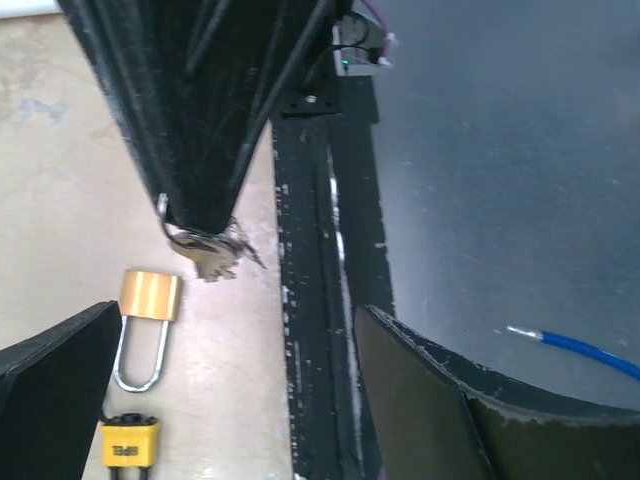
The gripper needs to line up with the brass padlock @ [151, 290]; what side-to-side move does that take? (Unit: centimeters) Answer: I'd say 9.6 cm to the left.
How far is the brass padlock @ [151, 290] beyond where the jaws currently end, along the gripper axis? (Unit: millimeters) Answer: Around 163 mm forward.
